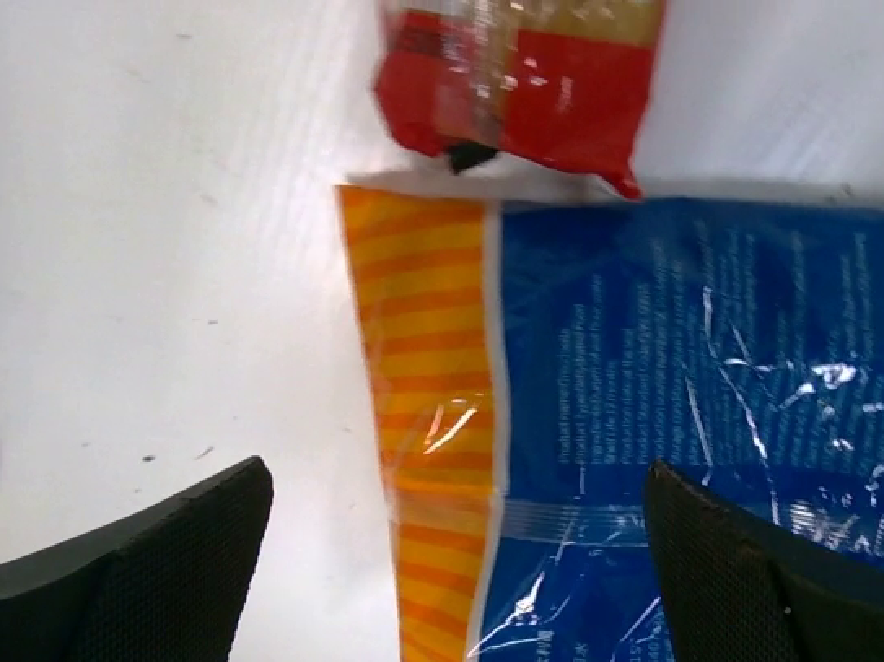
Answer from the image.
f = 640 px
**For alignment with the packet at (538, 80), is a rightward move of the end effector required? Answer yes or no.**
Yes.

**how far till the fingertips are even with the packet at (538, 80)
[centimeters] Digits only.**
8.3

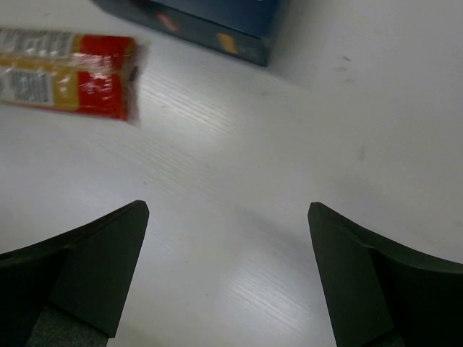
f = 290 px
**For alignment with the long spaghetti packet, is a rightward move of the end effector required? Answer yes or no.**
No.

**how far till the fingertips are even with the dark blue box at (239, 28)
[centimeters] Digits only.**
14.7

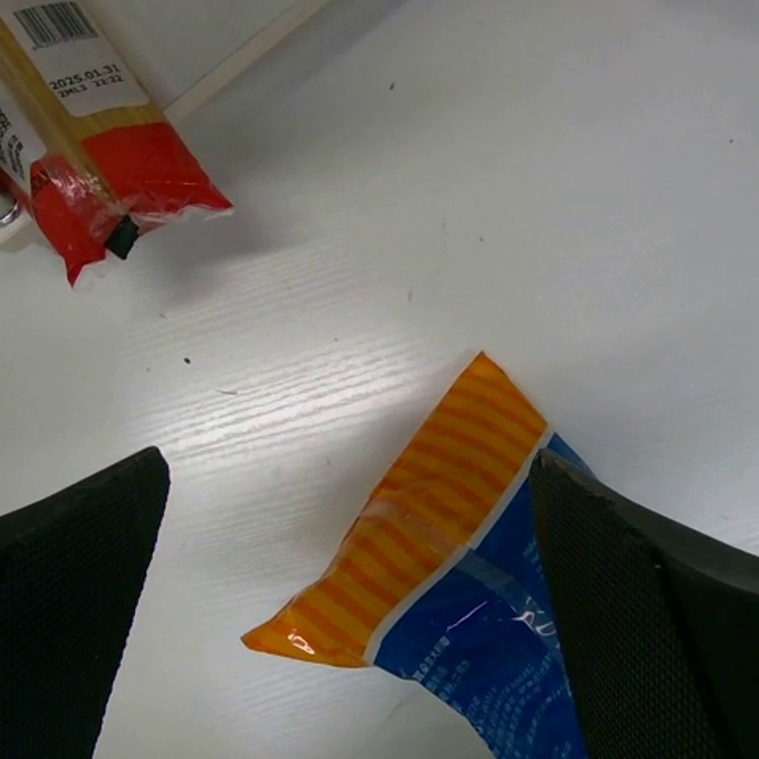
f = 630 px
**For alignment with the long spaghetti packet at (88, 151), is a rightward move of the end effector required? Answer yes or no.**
No.

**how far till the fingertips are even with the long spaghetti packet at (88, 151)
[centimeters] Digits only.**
15.3

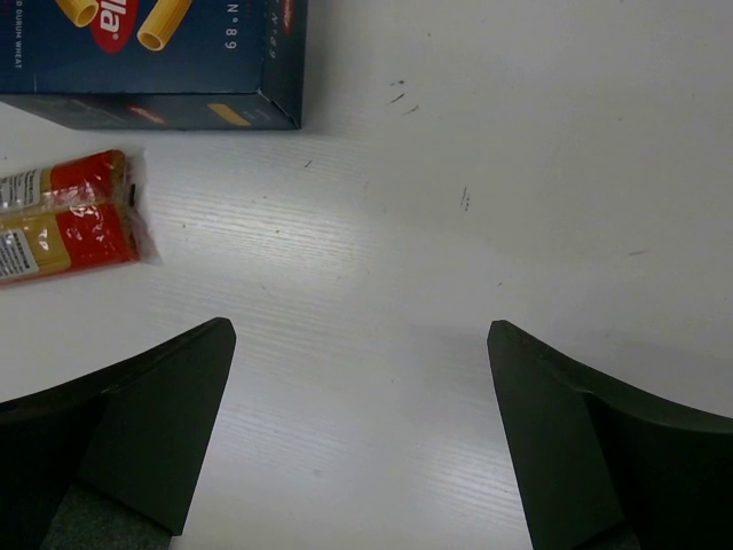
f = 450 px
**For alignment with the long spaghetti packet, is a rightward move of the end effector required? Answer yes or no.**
No.

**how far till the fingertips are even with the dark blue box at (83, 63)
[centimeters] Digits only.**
19.2

